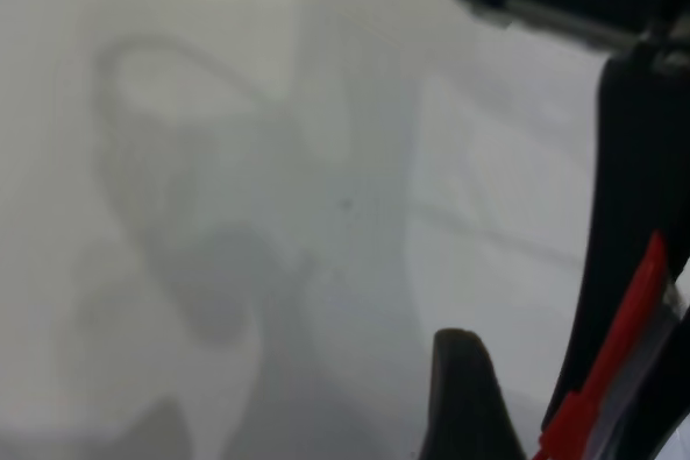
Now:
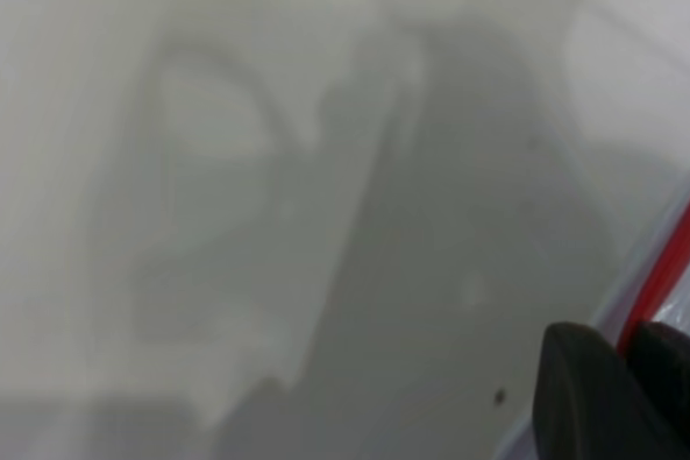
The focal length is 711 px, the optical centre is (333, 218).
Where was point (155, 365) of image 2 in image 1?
out of view
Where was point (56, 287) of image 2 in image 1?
out of view
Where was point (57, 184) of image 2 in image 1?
out of view
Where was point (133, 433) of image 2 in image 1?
out of view
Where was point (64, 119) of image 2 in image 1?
out of view
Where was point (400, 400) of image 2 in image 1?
out of view
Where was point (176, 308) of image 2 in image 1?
out of view
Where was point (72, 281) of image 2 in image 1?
out of view
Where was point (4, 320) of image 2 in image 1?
out of view
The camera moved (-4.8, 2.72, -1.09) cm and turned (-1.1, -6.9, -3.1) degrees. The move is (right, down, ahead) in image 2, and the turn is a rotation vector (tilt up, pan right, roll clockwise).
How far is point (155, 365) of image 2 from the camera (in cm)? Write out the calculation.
Same point in image 1: out of view, so can't triangulate
Estimated depth ≈ 21.7 cm
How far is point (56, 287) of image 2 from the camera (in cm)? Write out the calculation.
Same point in image 1: out of view, so can't triangulate
Estimated depth ≈ 21.2 cm
